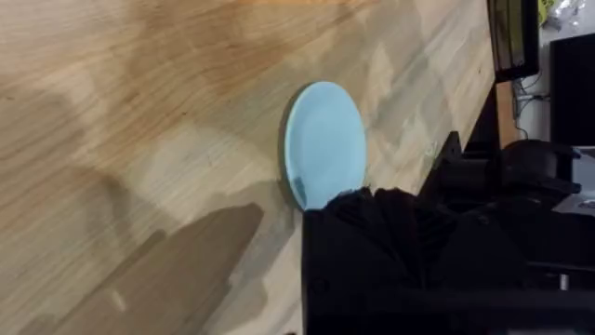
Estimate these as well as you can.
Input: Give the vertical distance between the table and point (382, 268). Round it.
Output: Approximately 12 centimeters
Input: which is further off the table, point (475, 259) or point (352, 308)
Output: Point (475, 259)
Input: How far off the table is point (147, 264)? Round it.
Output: Approximately 0 centimeters
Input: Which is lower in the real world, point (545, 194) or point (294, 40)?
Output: Point (294, 40)
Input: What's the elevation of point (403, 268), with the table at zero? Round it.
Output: Approximately 12 centimeters
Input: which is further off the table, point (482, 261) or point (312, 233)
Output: Point (482, 261)
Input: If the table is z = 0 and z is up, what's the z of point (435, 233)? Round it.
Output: Approximately 13 centimeters
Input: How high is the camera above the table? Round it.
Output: Approximately 17 centimeters
